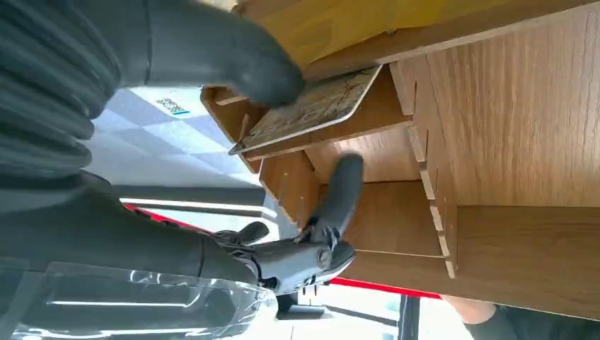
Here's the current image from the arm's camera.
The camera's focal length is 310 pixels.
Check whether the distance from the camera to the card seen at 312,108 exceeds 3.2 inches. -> yes
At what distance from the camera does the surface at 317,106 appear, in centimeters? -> 10.7 centimeters
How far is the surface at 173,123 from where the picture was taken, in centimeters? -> 217.2 centimeters
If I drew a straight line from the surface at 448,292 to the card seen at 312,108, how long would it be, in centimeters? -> 15.5 centimeters
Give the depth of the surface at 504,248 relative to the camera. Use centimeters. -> 18.4 centimeters
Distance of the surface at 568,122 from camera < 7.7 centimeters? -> no
